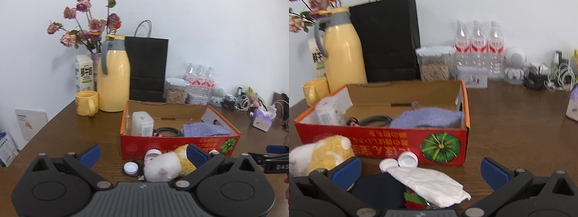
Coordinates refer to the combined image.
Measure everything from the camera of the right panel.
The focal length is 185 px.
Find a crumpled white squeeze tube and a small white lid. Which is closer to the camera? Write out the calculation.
Crumpled white squeeze tube: pixel (429, 182), depth ≈ 20.7 cm
Small white lid: pixel (407, 159), depth ≈ 28.0 cm
Compare the depths: 20.7 < 28.0
Closer: crumpled white squeeze tube
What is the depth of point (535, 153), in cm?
28.6
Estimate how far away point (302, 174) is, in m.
0.23
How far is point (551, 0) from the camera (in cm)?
49.0
